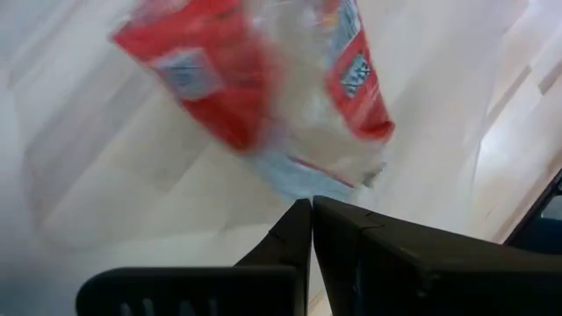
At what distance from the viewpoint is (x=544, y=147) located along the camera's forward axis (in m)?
0.302

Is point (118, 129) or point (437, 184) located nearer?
point (118, 129)

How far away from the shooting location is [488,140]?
0.849ft

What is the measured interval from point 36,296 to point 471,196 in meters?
0.324

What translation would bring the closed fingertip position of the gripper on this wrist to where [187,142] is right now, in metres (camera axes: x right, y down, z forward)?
(-0.061, -0.029, 0.041)

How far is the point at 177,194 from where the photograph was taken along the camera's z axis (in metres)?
0.153

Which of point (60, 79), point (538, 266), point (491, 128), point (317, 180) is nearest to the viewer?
point (538, 266)

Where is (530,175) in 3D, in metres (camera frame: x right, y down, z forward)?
(0.265, 0.017, 0.302)

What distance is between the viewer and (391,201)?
0.726ft

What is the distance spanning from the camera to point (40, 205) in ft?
0.427

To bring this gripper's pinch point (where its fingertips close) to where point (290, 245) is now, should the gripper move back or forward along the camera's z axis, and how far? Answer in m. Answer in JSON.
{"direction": "back", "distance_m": 0.043}

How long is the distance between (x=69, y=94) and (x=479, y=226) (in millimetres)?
343

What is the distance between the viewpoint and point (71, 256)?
138 mm

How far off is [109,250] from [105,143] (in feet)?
0.180

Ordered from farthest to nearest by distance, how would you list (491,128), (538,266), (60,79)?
(491,128) > (60,79) > (538,266)

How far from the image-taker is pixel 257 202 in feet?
0.570

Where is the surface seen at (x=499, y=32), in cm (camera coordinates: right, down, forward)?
(18.0, -10.7, 23.5)

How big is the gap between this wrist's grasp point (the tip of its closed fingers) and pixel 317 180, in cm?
7.2

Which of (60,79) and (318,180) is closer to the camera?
(60,79)

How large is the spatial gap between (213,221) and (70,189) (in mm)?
71

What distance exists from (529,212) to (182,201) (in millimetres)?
370

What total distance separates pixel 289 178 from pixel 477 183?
0.200m

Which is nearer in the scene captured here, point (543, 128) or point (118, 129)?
point (118, 129)

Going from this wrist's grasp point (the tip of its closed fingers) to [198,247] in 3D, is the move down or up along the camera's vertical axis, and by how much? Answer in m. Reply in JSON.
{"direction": "down", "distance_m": 0.031}

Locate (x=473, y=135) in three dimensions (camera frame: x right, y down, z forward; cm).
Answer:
(16.8, -2.2, 24.8)

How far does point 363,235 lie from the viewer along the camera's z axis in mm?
67

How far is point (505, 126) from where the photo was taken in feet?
0.869
